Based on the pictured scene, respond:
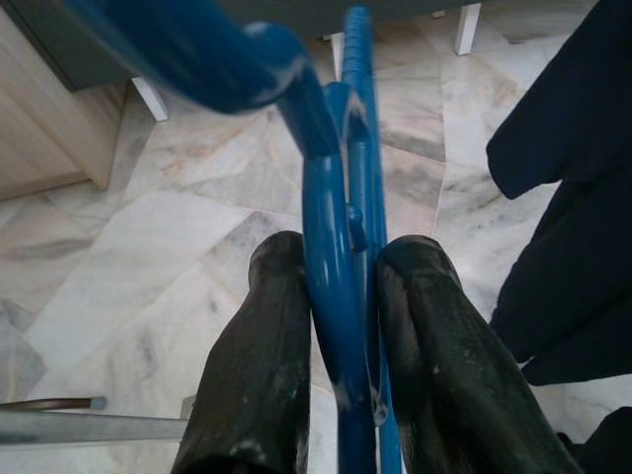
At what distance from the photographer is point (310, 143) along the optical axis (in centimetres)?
7.0

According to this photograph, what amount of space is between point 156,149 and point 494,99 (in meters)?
0.981

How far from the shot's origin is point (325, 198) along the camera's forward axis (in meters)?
0.073

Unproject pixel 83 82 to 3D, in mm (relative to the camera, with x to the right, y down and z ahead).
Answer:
(-590, -402, 987)

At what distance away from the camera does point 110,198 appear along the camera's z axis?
3.550 ft

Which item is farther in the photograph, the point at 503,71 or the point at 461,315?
the point at 503,71

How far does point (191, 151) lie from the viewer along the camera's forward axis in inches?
45.18

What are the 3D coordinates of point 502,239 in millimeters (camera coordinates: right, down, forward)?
(408, -6, 877)

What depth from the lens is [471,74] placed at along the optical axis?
1.165 meters

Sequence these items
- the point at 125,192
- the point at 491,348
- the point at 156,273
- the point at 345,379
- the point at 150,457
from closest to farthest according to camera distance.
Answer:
the point at 491,348, the point at 345,379, the point at 150,457, the point at 156,273, the point at 125,192

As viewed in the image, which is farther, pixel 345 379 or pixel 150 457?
pixel 150 457

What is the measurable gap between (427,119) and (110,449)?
1.063m

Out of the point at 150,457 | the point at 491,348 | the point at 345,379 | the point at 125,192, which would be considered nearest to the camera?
the point at 491,348

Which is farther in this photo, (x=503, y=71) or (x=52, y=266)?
(x=503, y=71)

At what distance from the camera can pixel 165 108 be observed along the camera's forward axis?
1.226 meters

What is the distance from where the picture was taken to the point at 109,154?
1122 mm

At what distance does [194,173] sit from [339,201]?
109.8 cm

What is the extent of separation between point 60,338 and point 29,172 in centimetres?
43.9

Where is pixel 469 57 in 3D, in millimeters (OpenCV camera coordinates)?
(465, -566, 1207)

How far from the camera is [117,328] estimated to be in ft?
2.857

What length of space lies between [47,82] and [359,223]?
3.657 ft

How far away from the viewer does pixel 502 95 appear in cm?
110.4

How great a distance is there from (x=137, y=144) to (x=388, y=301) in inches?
50.41
